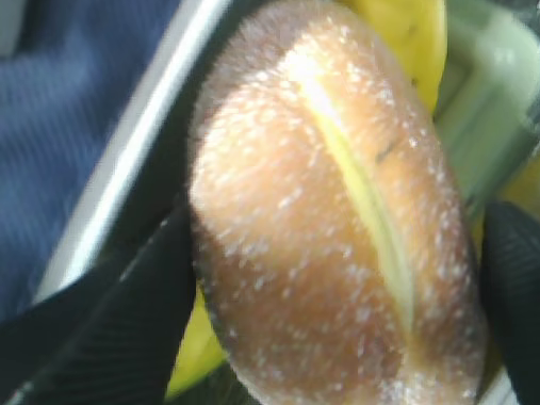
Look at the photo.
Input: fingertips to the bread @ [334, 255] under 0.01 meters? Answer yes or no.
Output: no
